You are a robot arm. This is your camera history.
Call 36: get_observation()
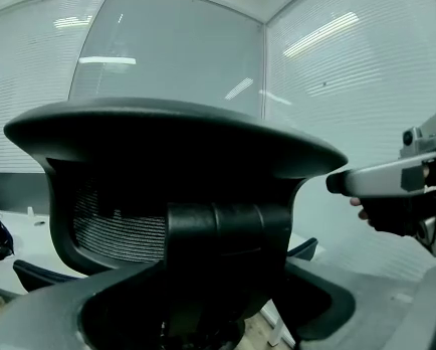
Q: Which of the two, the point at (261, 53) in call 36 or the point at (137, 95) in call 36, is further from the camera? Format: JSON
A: {"result": "point at (261, 53) in call 36"}
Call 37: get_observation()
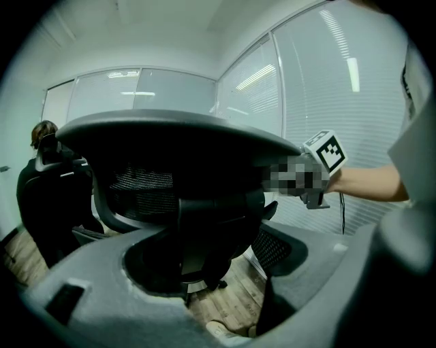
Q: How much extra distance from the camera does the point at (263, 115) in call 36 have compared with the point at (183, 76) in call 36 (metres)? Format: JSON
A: {"result_m": 0.226}
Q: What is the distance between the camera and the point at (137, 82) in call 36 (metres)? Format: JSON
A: {"result_m": 0.742}
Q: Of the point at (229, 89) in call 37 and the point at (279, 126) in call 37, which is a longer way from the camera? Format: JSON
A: {"result": "point at (229, 89) in call 37"}
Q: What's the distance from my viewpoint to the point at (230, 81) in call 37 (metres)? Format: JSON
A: {"result_m": 1.122}
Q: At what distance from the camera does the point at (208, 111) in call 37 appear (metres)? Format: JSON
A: {"result_m": 1.518}
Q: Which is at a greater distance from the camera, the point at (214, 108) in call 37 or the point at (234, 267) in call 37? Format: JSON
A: {"result": "point at (214, 108) in call 37"}
